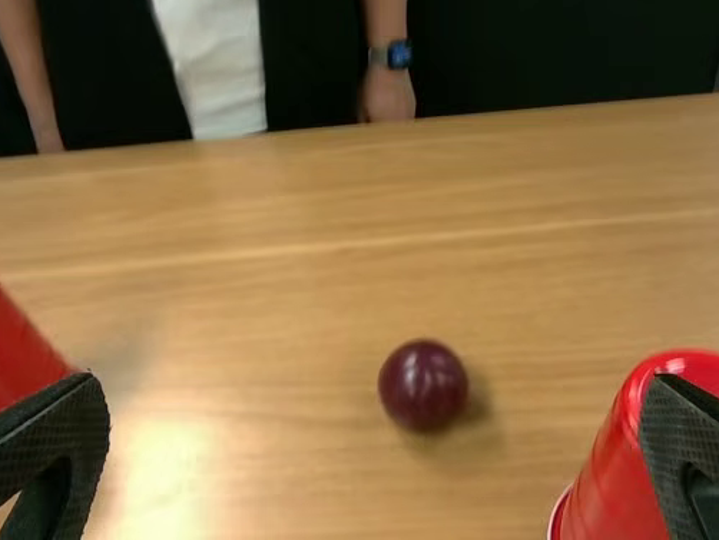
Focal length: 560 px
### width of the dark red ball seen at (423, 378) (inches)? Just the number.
2.0

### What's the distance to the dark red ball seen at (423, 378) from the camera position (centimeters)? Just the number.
31.1

